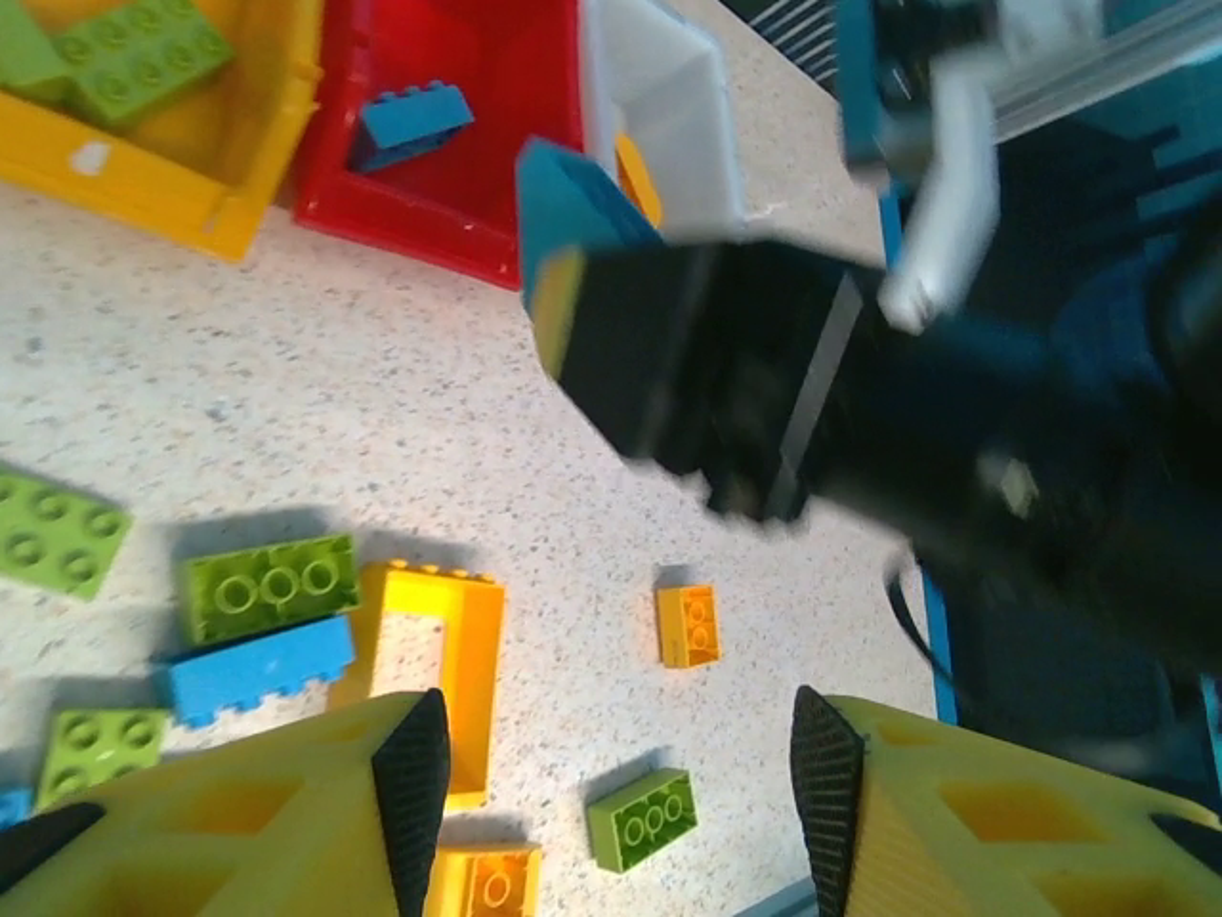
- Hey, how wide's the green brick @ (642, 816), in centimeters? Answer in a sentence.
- The green brick @ (642, 816) is roughly 3.9 centimetres across.
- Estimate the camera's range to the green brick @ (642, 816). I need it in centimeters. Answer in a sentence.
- The green brick @ (642, 816) is at a depth of 39.9 centimetres.
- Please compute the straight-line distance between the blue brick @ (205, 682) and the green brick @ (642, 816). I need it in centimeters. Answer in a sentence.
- Between the blue brick @ (205, 682) and the green brick @ (642, 816), the distance is 24.3 centimetres.
